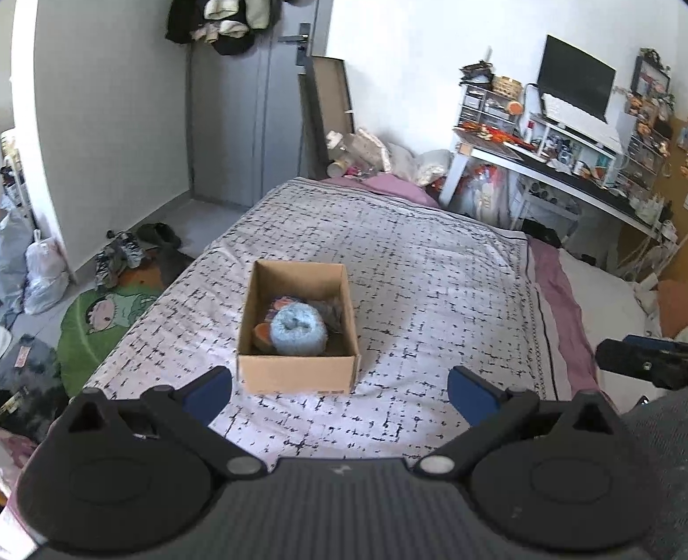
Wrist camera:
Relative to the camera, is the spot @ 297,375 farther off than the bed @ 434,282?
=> No
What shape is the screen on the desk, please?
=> Rectangular
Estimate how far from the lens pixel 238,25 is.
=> Approx. 103cm
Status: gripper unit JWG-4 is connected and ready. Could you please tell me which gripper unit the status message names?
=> JWG-4
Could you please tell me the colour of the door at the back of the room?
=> Grey
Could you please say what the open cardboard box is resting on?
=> The open cardboard box is on the bed, on top of a patterned white sheet.
